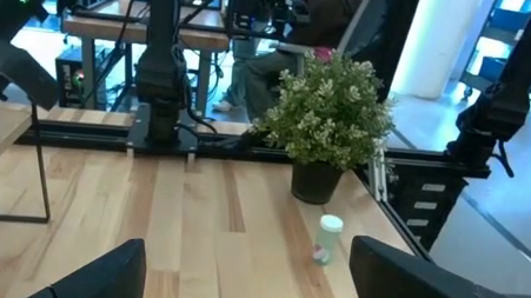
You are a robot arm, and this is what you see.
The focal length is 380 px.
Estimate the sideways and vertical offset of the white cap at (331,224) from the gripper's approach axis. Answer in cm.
12.9 cm right; 14.0 cm down.
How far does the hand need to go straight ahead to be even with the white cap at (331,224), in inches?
Around 12.5 in.
